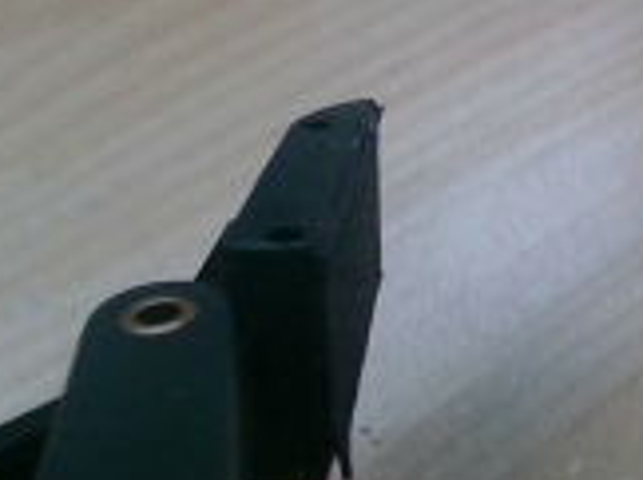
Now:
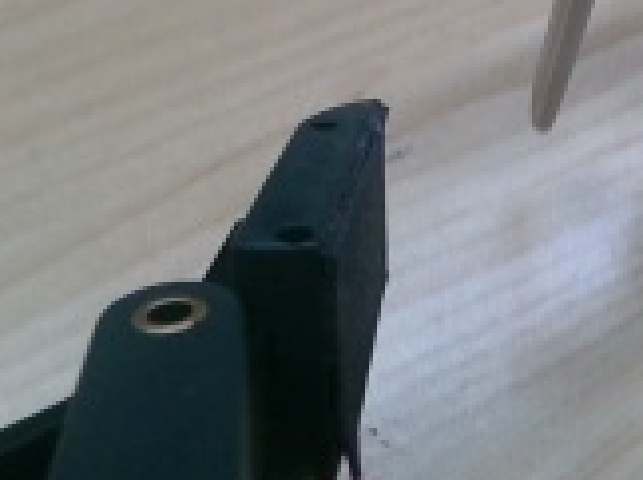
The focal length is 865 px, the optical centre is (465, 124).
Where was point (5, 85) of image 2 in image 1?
out of view
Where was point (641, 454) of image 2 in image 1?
out of view
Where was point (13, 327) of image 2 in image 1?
out of view
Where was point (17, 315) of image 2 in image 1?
out of view
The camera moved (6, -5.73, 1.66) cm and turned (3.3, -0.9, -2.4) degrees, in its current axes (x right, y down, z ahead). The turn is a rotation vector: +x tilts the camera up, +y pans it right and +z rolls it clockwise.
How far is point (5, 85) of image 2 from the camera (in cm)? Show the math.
Match in image 1: out of view, so can't triangulate
Depth ≈ 20.7 cm
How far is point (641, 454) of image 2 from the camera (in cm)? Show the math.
Match in image 1: out of view, so can't triangulate
Depth ≈ 15.6 cm
